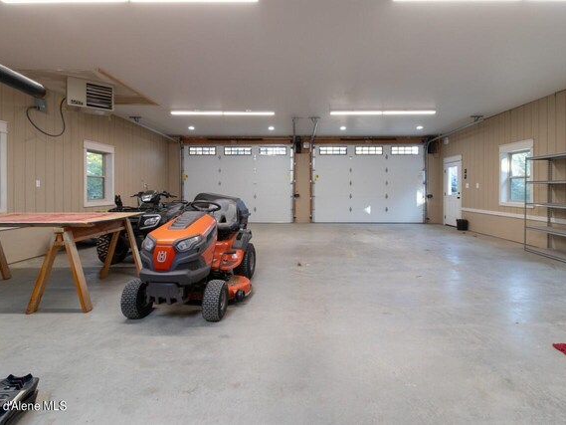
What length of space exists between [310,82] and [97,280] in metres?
4.39

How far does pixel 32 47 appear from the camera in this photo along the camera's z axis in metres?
4.00

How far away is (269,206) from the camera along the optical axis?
1110cm

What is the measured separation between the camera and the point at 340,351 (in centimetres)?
220

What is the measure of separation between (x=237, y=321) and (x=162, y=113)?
6.34m

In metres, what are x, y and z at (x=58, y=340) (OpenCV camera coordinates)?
(-1.72, 0.98, 2.36)

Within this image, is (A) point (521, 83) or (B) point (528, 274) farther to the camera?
(A) point (521, 83)

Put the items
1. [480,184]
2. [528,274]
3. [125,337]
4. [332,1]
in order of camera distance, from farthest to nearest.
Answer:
[480,184]
[528,274]
[332,1]
[125,337]

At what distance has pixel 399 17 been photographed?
10.9 feet

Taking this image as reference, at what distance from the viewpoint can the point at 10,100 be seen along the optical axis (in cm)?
485

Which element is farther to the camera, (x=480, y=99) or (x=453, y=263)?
(x=480, y=99)

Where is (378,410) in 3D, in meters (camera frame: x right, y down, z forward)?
(0.49, 1.02, 1.60)

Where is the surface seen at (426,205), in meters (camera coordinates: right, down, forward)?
(5.07, -0.24, 10.93)

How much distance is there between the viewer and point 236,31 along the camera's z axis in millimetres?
3611

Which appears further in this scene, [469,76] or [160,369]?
[469,76]

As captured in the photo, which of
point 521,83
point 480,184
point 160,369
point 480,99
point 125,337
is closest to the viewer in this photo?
point 160,369

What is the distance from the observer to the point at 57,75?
494 cm

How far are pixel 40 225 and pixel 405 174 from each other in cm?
1047

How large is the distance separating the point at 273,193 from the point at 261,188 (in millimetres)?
464

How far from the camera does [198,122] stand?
8497mm

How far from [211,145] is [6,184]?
22.3 ft

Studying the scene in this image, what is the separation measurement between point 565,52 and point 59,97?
8114 mm

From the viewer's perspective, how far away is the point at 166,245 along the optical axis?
2.51 metres
